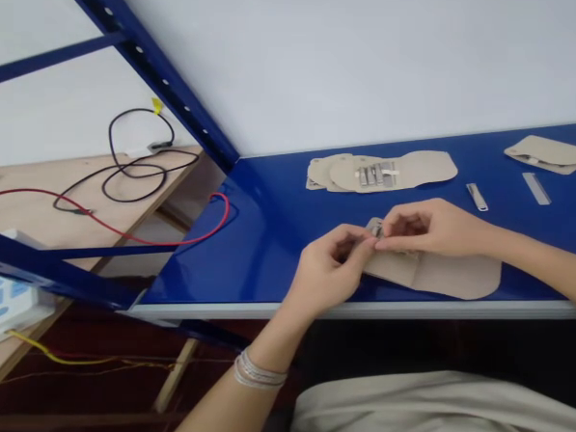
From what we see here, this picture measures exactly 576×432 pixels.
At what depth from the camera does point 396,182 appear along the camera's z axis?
433 mm

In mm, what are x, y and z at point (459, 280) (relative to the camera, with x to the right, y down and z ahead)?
(174, 89, 289)

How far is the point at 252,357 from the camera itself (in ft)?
1.002

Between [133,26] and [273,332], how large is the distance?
54.8cm

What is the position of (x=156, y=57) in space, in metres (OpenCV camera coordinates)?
(-0.192, -0.318, 0.485)

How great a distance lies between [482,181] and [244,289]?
0.537 meters

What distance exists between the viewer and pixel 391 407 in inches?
12.90

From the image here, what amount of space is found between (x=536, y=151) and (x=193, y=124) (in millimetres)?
579

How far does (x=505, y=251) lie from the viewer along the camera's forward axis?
0.252 meters

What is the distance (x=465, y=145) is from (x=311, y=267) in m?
0.378

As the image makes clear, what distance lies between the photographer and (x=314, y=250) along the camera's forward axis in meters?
0.309

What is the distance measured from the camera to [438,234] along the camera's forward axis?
275mm

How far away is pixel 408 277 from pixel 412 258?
1.30 inches

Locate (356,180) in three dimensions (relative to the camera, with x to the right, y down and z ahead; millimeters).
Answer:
(105, -72, 453)

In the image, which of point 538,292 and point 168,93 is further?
point 168,93

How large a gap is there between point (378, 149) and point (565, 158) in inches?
11.35

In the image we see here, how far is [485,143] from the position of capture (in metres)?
0.434

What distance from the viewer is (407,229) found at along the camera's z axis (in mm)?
331

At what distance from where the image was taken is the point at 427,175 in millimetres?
421
